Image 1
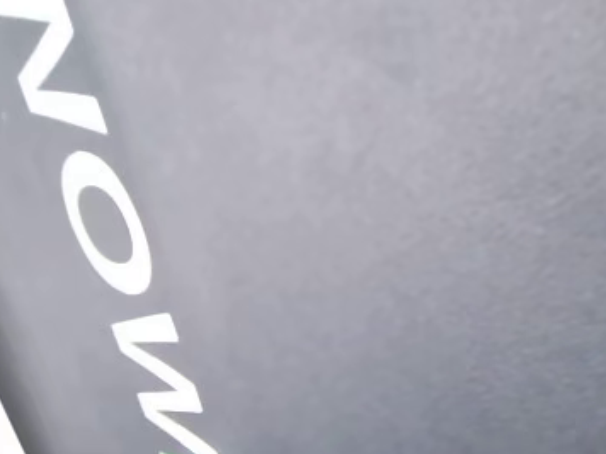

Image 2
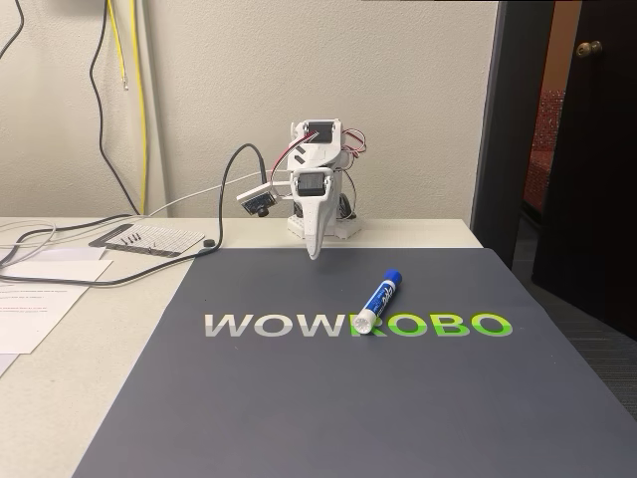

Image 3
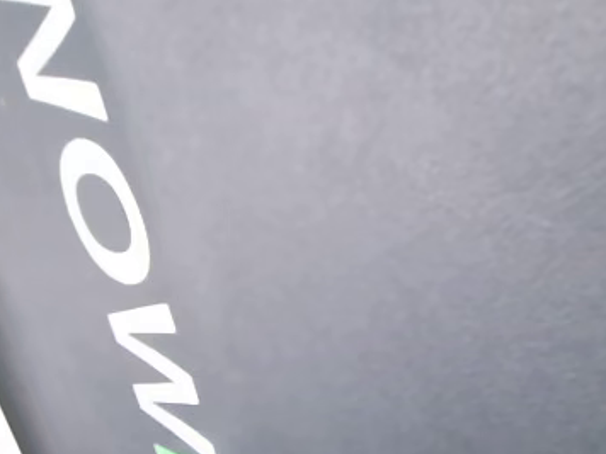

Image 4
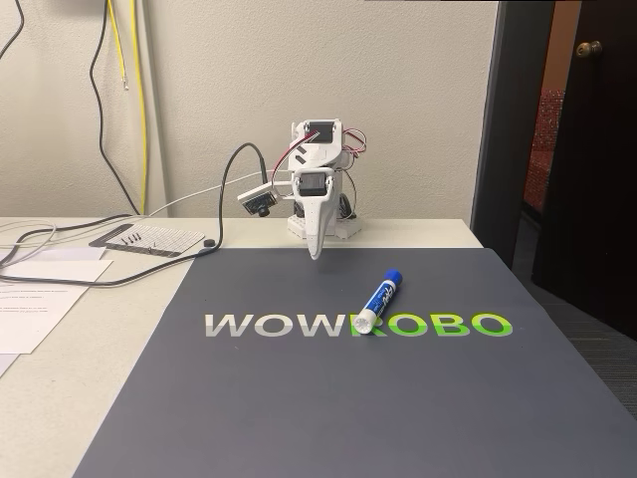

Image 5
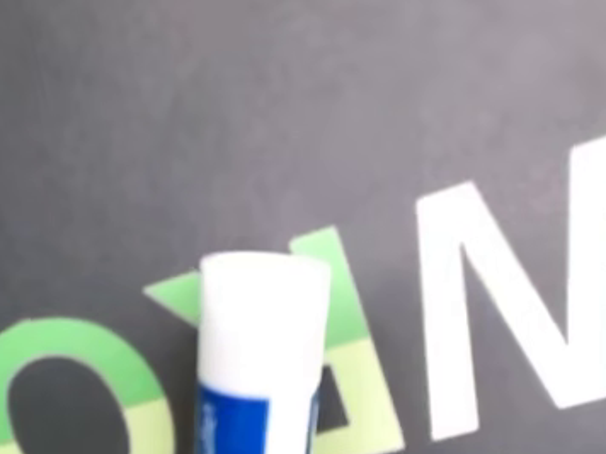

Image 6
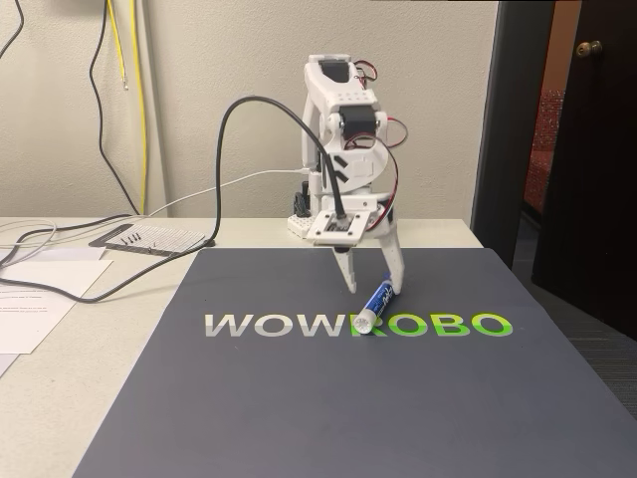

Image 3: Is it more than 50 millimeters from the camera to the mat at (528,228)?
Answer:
Yes.
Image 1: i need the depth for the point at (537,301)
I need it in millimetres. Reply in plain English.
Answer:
The point at (537,301) sits about 77 millimeters away.
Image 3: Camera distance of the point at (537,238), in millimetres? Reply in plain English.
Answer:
75 millimeters, roughly.
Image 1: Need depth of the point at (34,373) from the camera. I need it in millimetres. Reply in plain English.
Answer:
Estimated at 259 millimeters.
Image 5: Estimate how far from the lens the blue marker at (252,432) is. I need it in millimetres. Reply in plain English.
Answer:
Maybe 79 millimeters.
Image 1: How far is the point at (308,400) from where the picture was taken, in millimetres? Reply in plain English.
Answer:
It's about 122 millimeters away.
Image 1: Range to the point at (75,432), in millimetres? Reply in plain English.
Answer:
Roughly 251 millimeters from the viewpoint.
